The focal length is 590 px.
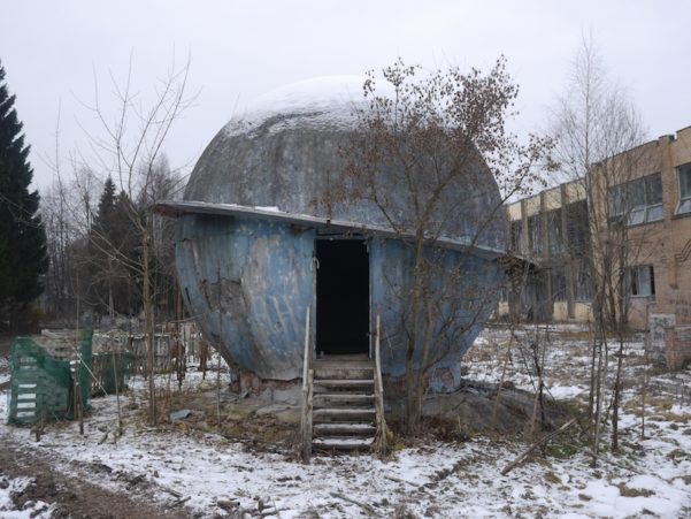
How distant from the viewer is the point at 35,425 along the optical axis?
9844mm

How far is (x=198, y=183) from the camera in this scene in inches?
430

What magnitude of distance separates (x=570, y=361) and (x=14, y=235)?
959 inches

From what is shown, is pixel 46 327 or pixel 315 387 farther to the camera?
pixel 46 327

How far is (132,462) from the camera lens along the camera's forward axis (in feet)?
24.9

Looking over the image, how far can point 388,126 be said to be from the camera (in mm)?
9148

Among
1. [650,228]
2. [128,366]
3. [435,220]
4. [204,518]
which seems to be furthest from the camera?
[650,228]

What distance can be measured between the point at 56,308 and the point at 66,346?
28857 mm

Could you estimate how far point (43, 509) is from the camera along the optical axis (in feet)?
20.1

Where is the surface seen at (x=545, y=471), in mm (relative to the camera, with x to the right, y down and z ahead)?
(2493, 2636, 7398)

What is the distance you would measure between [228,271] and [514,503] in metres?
5.74

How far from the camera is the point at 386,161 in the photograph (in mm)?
9094

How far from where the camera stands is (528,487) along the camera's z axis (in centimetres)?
680

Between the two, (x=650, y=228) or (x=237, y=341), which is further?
(x=650, y=228)

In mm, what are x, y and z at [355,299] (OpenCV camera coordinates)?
(254, 987, 14562)

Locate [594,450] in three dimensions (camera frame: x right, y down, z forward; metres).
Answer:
(3.30, 2.52, 7.86)

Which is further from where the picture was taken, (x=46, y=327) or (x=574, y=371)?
(x=46, y=327)

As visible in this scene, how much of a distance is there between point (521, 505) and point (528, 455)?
1642mm

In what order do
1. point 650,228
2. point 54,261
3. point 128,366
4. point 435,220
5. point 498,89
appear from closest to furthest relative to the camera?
1. point 498,89
2. point 435,220
3. point 128,366
4. point 650,228
5. point 54,261

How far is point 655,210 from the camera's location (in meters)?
26.1

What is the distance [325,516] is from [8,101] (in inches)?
1163

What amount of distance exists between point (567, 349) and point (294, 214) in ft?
45.3

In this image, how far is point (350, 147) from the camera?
9703 millimetres
